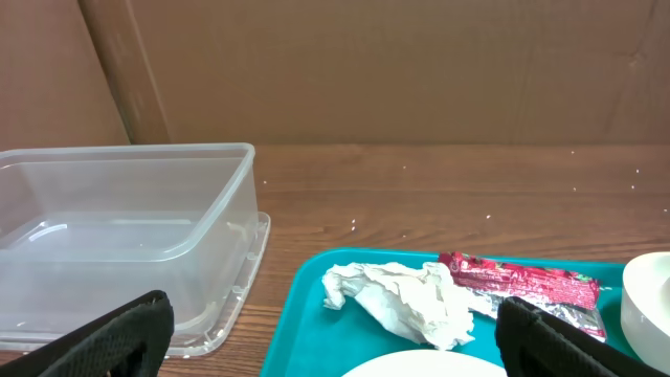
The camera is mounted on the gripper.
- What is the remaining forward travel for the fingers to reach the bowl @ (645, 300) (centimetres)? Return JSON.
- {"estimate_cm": 10.4}
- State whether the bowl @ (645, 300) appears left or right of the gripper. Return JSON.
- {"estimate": "right"}
